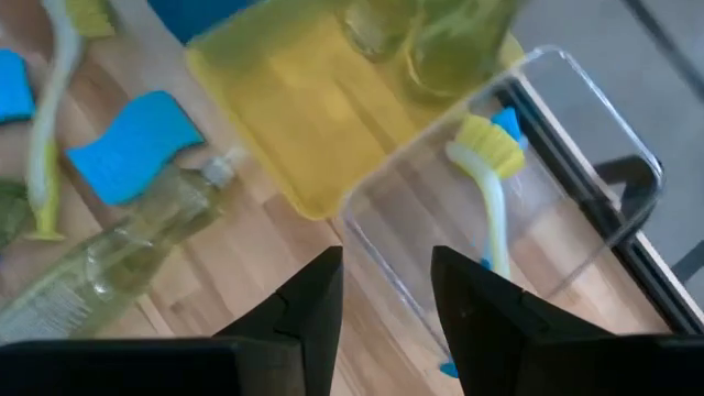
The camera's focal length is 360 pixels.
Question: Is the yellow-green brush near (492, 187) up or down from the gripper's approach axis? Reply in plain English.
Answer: In the tool frame, pointing straight at the yellow-green brush near (492, 187) requires the gripper to move down.

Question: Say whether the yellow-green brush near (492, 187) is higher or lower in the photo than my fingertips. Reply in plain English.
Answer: In the photo, the yellow-green brush near (492, 187) appears higher than the fingertips.

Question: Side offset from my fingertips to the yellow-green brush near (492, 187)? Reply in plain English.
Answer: Centering the tool tip on the yellow-green brush near (492, 187) calls for a sideways translation of 9.7 cm to the right.

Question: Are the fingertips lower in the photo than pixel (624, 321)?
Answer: No.

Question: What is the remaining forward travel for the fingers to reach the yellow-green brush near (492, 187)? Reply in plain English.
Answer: Ignoring sideways offset, the yellow-green brush near (492, 187) is ahead of the fingertips along the approach axis by 17.6 cm.

